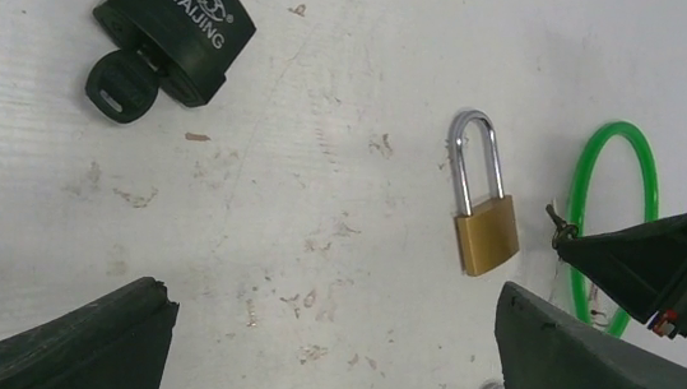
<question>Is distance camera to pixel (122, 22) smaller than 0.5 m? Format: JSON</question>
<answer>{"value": true}</answer>
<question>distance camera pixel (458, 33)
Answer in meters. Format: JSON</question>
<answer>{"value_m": 0.390}</answer>
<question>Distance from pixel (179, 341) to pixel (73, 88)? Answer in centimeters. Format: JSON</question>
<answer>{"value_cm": 12.5}</answer>
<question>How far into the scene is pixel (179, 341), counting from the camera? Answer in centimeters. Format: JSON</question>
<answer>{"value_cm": 26.8}</answer>
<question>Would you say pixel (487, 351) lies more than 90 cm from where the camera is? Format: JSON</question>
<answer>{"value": false}</answer>
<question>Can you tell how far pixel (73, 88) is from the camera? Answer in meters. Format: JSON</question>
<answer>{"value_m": 0.235}</answer>
